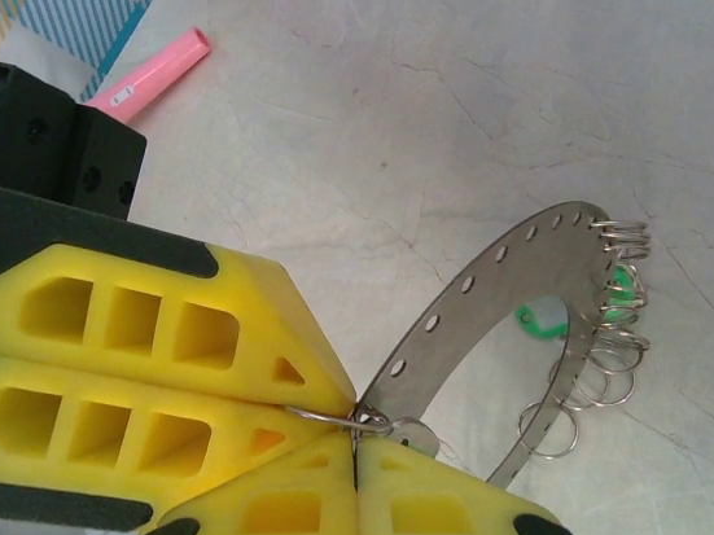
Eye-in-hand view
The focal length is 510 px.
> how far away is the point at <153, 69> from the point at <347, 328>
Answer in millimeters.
294 millimeters
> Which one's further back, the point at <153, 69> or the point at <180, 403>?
The point at <153, 69>
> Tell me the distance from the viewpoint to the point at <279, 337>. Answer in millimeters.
87 millimeters
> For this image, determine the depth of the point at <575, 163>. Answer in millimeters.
231 millimeters
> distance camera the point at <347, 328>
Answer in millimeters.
276 millimeters
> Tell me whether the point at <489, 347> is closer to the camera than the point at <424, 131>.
Yes
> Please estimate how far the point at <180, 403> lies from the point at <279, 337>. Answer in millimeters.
20 millimeters
